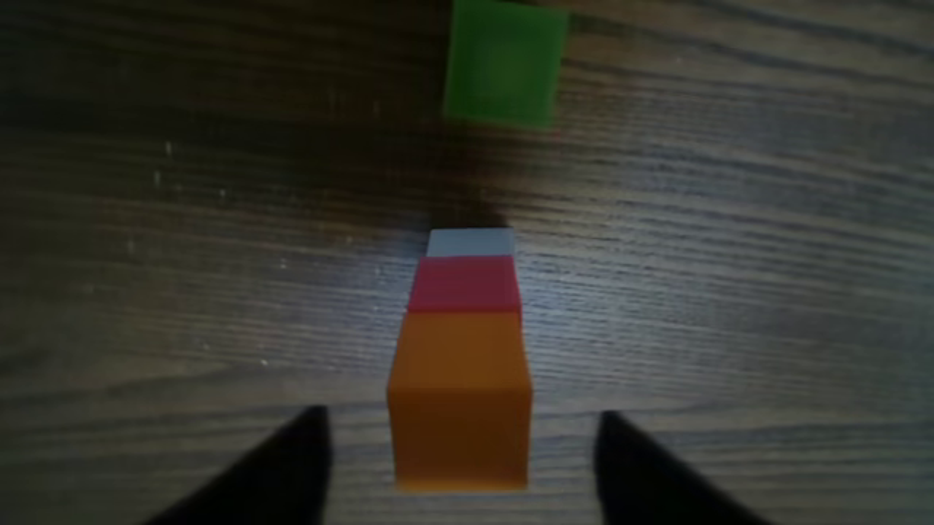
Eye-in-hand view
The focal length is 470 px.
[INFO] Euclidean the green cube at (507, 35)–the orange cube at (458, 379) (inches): 3.0
